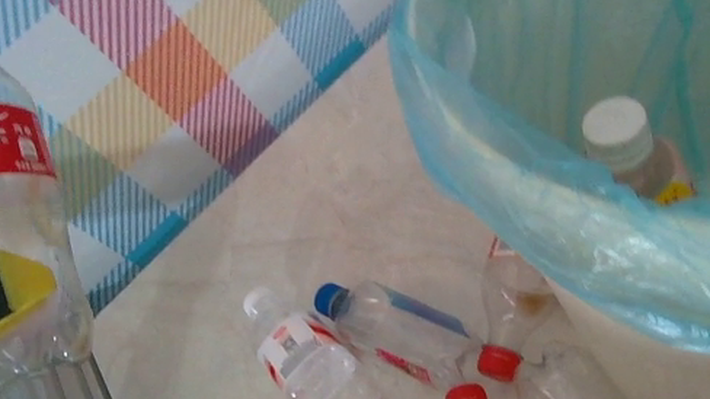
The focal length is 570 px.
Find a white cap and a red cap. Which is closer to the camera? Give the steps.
White cap: at (617, 133), depth: about 26.3 cm
Red cap: at (498, 361), depth: about 41.3 cm
Depths: 26.3 < 41.3
Answer: white cap
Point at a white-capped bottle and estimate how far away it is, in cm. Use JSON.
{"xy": [643, 162], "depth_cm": 27.0}
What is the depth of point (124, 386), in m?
0.610
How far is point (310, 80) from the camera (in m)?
0.792
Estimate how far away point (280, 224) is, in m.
0.642
